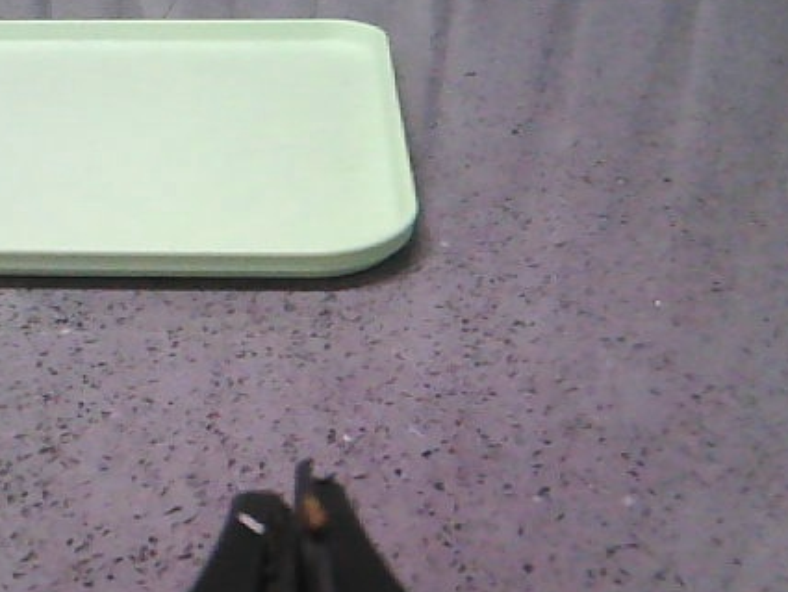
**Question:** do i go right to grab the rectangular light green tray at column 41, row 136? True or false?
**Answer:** False

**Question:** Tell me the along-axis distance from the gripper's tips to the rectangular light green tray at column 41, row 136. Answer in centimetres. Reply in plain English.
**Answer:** The remaining forward travel before the fingers are even with the rectangular light green tray at column 41, row 136 is 29 cm.

